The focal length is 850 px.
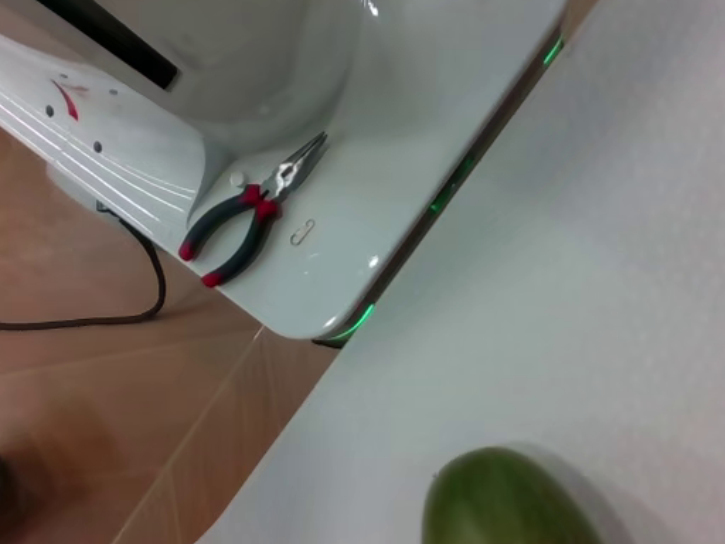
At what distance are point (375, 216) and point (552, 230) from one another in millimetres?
429

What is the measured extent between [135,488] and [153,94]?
25.73 inches

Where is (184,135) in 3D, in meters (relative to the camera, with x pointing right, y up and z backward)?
(-0.130, 0.100, -0.628)

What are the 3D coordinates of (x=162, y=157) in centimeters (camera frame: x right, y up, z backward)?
(-14.9, 8.5, -63.9)

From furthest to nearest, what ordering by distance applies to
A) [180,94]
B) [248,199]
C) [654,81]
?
[248,199]
[180,94]
[654,81]

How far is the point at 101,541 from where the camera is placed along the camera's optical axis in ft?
3.431

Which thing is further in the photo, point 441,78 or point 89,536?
point 89,536

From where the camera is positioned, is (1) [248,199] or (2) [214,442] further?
(2) [214,442]

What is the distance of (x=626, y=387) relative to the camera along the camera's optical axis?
20.4 cm

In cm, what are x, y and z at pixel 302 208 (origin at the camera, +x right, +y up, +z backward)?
(-4.5, 4.8, -64.6)

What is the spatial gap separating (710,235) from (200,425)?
896 mm

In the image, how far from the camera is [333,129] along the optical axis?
645mm

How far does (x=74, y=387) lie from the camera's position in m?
1.052

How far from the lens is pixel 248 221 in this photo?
64.6cm

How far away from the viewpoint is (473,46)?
2.056ft

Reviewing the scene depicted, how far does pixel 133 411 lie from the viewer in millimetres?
1042

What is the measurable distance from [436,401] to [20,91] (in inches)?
21.68

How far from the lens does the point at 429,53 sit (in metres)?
0.632

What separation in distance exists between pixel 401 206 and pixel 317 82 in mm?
107

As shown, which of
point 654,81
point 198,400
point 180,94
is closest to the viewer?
point 654,81

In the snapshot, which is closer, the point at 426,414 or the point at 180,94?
the point at 426,414

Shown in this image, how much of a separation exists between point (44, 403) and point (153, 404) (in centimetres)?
13.9

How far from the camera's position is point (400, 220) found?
630mm
